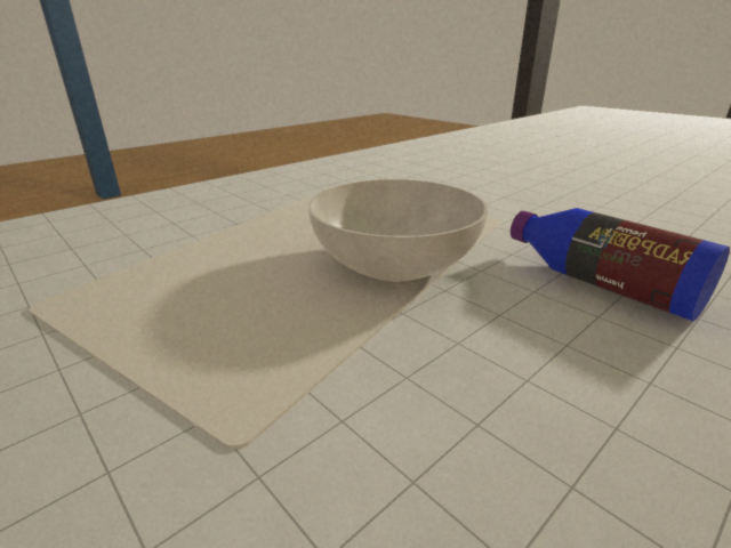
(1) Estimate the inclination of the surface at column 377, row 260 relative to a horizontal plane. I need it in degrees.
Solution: 65 degrees
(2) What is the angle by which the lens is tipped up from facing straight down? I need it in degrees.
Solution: 62 degrees
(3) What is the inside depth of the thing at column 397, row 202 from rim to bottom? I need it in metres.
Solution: 0.059 metres
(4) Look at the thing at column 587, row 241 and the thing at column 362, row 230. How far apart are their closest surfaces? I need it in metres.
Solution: 0.041 metres
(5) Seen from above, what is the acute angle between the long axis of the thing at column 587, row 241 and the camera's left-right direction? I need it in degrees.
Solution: 49 degrees
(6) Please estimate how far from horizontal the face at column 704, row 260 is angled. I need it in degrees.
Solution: 38 degrees
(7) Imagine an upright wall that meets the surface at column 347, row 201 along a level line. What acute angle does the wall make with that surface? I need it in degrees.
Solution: 17 degrees
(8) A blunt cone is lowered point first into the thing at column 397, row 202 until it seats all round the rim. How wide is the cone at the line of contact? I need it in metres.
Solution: 0.154 metres
